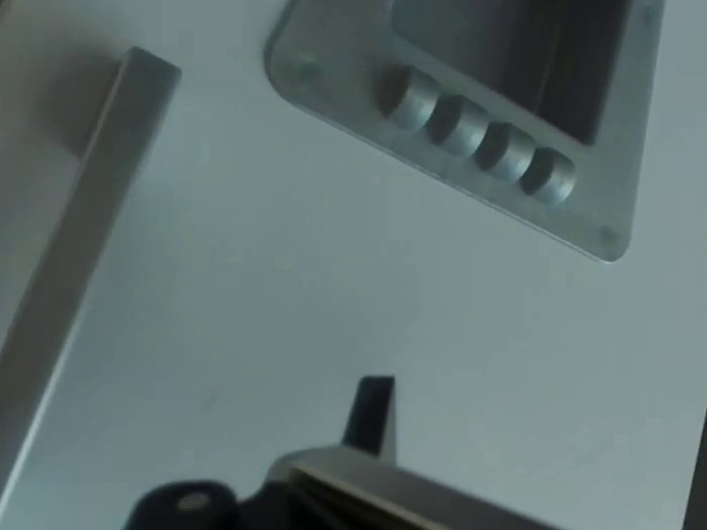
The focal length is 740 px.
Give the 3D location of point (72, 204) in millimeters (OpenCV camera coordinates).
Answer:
(-55, -12, 158)

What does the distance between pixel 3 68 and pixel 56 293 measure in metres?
0.059

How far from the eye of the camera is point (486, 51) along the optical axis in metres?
0.278

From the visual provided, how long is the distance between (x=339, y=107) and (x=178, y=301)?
2.68 inches

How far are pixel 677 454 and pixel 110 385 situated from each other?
186 mm

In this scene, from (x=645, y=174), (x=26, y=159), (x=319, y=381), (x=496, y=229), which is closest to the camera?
(x=26, y=159)

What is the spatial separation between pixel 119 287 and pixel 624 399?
0.529 feet

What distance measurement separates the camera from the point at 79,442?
178 mm

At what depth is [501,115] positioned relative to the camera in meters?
0.222

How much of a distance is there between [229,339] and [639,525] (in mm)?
153

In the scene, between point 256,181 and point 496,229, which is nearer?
point 256,181

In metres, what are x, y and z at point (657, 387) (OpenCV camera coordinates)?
(0.105, 0.043, 0.245)

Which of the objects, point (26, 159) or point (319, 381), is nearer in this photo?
point (26, 159)

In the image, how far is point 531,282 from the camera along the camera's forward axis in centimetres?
22.9

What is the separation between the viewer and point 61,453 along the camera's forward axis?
17.6 cm

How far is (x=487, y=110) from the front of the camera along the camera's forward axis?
8.59 inches

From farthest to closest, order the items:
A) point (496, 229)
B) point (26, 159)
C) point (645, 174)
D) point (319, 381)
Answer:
point (645, 174) > point (496, 229) > point (319, 381) > point (26, 159)

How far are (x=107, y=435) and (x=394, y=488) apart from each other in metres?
0.102

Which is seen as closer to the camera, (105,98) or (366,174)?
(105,98)

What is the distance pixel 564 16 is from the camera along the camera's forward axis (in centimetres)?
29.0

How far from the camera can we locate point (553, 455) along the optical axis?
8.97 inches

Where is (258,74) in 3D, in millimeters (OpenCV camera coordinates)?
(-24, -50, 202)

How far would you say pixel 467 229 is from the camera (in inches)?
8.73
